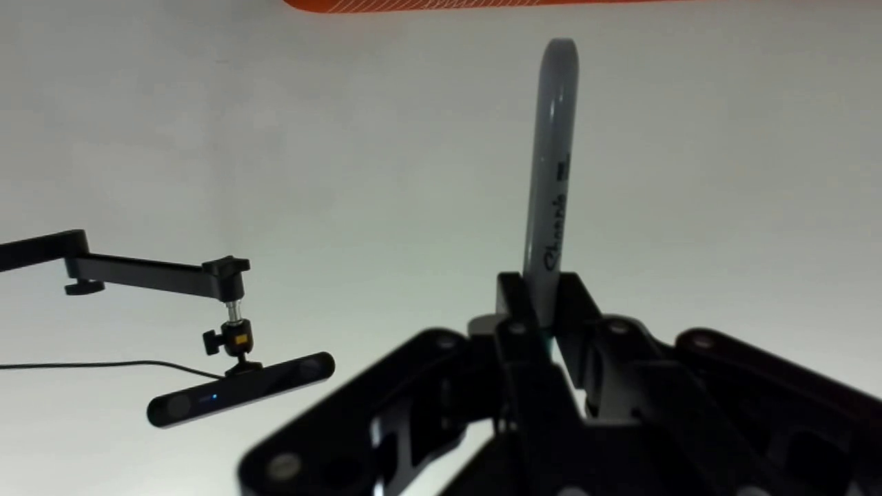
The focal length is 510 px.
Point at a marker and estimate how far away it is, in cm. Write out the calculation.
Position in the image: (552, 151)
Edges: (530, 180), (567, 184)
Size in pixels = √((567 - 530)² + (184 - 180)²) = 37 px
Physical size ≈ 1.1 cm
Distance = focal length × physical size / size in pixels = 510 × 1.1 / 37 = 15.2 cm
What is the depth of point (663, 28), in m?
0.961
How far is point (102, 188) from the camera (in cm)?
100.6
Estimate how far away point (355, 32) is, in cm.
94.1
